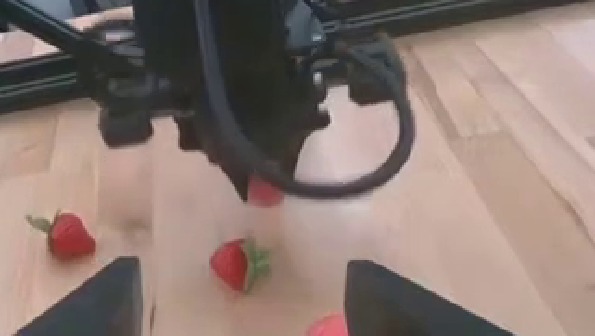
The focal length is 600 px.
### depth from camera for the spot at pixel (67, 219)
approximately 422 millimeters

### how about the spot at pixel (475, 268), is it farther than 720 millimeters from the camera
no

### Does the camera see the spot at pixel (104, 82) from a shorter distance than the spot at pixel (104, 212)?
no

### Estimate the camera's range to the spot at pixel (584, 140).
approximately 491 millimeters

